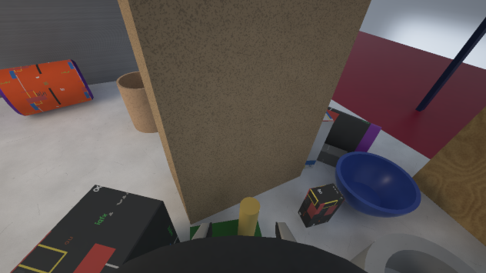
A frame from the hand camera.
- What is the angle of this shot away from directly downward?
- 51°
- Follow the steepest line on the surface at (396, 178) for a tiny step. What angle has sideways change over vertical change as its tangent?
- 20°
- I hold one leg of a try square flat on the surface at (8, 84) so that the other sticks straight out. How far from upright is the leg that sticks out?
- 48°
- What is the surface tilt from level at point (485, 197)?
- 90°
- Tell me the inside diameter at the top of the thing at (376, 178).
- 3.4 inches
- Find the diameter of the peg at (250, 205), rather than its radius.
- 0.7 inches
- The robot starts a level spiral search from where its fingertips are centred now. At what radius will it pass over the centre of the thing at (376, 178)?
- 7.9 inches
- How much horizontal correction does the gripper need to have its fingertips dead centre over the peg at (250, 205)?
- 1.8 inches
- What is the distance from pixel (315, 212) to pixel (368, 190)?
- 4.8 inches
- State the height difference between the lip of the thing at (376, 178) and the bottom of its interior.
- 1.5 inches
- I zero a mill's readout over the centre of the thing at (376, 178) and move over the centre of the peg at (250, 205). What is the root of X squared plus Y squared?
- 6.8 inches
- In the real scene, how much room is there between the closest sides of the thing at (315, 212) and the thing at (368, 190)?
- 0.7 inches
